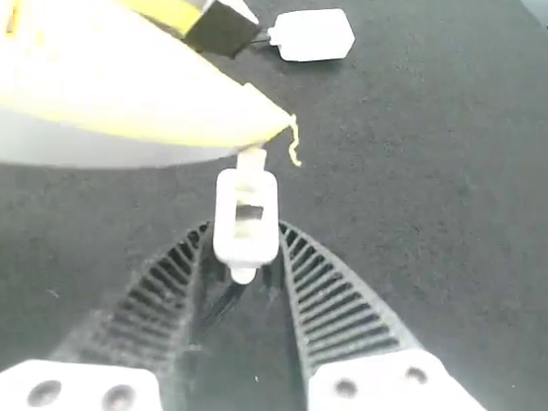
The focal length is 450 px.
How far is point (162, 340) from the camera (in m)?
0.084
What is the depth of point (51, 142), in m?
0.068
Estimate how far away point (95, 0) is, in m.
0.073
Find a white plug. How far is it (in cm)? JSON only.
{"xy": [305, 35], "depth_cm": 29.2}
